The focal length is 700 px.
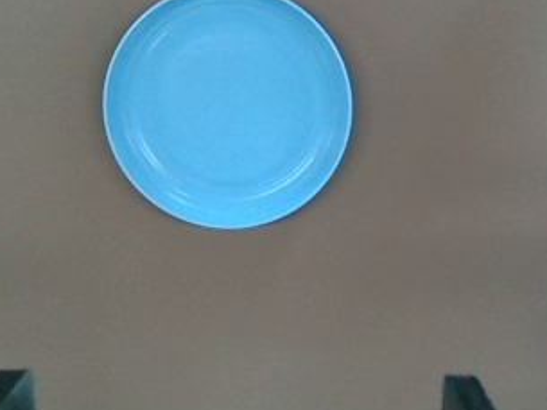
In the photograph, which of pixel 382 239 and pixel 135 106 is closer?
pixel 135 106

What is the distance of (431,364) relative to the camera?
63.3 cm

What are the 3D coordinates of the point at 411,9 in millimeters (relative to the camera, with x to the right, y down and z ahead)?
(111, -157, 542)

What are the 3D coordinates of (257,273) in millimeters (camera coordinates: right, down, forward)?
(-14, 58, 613)

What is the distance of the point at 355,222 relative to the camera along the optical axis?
597 mm

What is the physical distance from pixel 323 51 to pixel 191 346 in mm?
288

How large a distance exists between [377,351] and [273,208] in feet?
0.544

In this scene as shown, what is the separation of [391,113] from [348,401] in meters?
0.267

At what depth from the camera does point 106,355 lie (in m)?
0.642

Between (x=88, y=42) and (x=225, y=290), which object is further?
(x=225, y=290)

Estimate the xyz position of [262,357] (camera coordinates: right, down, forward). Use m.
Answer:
(-0.009, 0.135, 0.637)

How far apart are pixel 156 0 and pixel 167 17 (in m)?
0.021

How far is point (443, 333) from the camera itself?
2.047 ft

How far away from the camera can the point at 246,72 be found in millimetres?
555

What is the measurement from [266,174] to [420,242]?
146mm

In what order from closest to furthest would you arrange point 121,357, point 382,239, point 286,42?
1. point 286,42
2. point 382,239
3. point 121,357

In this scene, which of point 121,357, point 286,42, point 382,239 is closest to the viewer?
point 286,42

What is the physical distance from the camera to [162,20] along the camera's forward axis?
0.540 m

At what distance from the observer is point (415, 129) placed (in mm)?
571

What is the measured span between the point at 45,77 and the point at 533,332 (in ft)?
1.557

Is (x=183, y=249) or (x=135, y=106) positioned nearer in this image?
(x=135, y=106)

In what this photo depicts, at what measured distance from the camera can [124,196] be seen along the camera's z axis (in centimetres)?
59.7

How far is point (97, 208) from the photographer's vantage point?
1.971 feet
